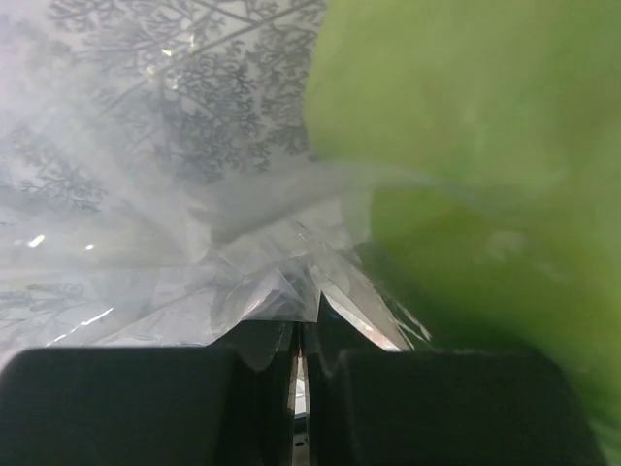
How far away from the viewer does the point at (136, 136) sit? Reply in plain English.
The scene depth at the point at (136, 136) is 0.104 m.
How far away from the viewer does the point at (99, 178) sit? Reply in plain English.
The scene depth at the point at (99, 178) is 0.111 m.
How far away from the viewer does the point at (25, 129) sit? Reply in plain English.
The scene depth at the point at (25, 129) is 0.099 m.
How far away from the viewer does the point at (74, 130) sit? Reply in plain English.
The scene depth at the point at (74, 130) is 0.101 m.
How far away from the viewer does the point at (31, 372) sit? Reply in plain English.
The scene depth at the point at (31, 372) is 0.032 m.
How far away from the viewer does the point at (47, 147) sit? Reply in plain English.
The scene depth at the point at (47, 147) is 0.103 m.
i need the depth for the point at (298, 215)
Reply in plain English.
Seen from the camera, the point at (298, 215) lies at a depth of 0.129 m.
Next, the distance between the point at (31, 372) and the point at (25, 129). Reply in plain English.
The estimated distance from the point at (25, 129) to the point at (31, 372) is 0.093 m.
